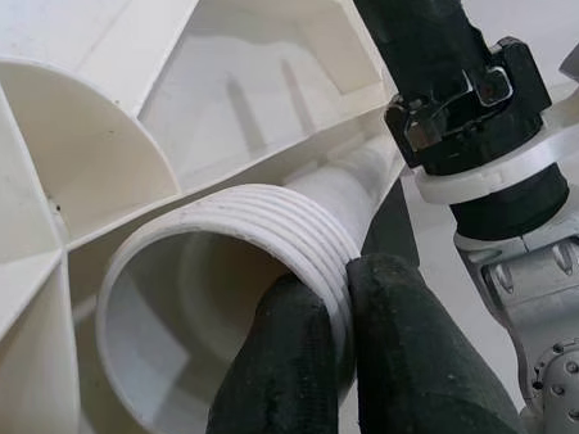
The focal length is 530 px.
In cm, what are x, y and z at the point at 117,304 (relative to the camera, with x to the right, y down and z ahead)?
(-3.3, 1.7, 10.1)

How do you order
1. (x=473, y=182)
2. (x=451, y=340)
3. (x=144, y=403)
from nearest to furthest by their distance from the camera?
(x=451, y=340) → (x=144, y=403) → (x=473, y=182)

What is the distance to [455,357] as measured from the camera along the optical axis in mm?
65

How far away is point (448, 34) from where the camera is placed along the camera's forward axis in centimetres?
18.0

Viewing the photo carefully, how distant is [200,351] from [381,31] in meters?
0.130

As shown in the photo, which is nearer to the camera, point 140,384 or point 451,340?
point 451,340

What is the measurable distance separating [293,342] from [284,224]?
2.6 centimetres

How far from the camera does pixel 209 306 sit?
12.6 centimetres

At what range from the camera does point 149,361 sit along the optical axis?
0.108 metres

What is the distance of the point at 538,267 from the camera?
228 mm

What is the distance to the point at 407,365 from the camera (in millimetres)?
64

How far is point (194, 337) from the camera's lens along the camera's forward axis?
0.120 meters

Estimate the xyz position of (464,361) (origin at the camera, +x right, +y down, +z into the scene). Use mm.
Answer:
(22, 18, 65)

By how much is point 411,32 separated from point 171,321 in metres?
0.131

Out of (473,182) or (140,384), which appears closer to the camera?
(140,384)

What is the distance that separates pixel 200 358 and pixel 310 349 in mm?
55

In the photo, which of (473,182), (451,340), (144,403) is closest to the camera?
(451,340)

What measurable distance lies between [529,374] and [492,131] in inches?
5.01

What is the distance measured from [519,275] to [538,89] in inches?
3.25

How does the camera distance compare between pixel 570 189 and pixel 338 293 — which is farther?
pixel 570 189

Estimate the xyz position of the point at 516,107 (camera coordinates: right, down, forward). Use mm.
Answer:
(85, -41, 195)

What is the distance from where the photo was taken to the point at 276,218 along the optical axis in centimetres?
9.2

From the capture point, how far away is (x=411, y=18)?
0.596 feet
